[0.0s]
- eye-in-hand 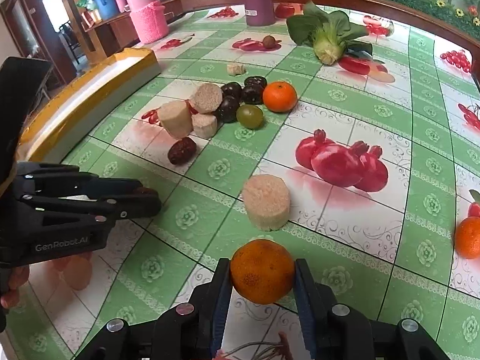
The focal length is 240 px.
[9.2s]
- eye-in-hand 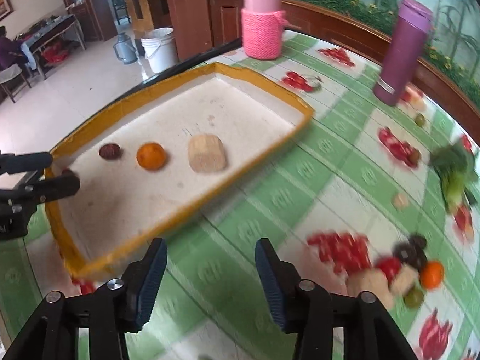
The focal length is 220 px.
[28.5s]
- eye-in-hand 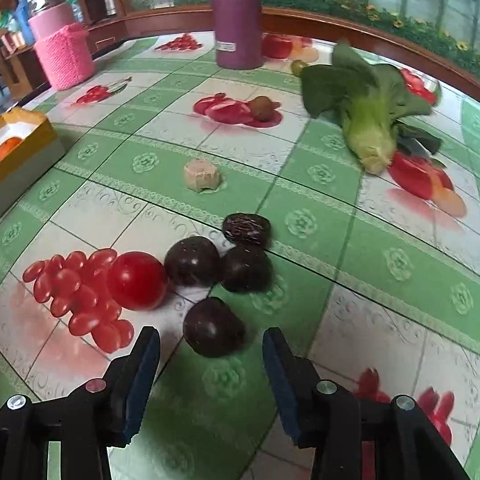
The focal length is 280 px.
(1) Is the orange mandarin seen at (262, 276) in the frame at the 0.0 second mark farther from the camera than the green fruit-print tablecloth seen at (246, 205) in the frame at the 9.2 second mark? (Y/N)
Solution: N
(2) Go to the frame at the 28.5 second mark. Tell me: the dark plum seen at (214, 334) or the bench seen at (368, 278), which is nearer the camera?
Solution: dark plum
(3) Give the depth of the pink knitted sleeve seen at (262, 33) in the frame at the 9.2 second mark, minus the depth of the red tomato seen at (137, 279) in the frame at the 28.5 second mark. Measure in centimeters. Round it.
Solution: 19
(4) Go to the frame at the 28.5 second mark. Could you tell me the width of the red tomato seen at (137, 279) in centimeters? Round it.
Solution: 3
